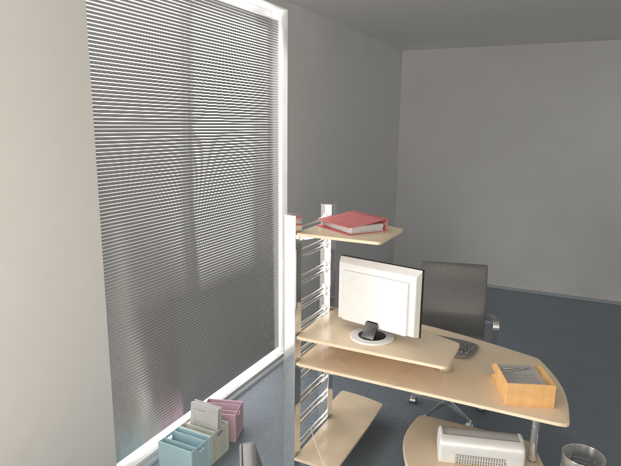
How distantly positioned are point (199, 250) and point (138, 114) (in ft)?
3.34

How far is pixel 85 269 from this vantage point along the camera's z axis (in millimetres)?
2709

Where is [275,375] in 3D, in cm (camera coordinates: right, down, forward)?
(-29, 118, 445)

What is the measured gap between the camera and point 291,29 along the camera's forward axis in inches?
171

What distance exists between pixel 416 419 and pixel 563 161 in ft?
14.2

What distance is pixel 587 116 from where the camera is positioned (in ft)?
20.2

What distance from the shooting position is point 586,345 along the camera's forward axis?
5.14 meters

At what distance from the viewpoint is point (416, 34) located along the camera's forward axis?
5701mm

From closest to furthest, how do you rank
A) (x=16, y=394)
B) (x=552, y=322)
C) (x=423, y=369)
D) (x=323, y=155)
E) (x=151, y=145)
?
1. (x=16, y=394)
2. (x=423, y=369)
3. (x=151, y=145)
4. (x=323, y=155)
5. (x=552, y=322)

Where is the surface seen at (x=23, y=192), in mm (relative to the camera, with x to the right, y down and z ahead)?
(-1261, -180, 2367)

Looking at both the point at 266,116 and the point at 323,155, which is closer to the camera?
the point at 266,116

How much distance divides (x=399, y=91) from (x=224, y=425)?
16.5 feet

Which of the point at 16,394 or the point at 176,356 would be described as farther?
the point at 176,356

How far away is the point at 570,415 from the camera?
3.89 metres

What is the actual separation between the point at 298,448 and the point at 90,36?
8.28 ft

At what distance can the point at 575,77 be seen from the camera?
242 inches

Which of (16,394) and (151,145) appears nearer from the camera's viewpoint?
(16,394)

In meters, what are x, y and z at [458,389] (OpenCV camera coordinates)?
(0.75, 0.79, 2.73)

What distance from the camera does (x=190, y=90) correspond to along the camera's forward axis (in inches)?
134

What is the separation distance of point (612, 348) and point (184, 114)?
174 inches

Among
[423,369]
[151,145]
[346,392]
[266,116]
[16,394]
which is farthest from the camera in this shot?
[266,116]

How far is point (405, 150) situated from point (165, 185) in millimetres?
4516

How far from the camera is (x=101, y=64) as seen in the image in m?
2.76
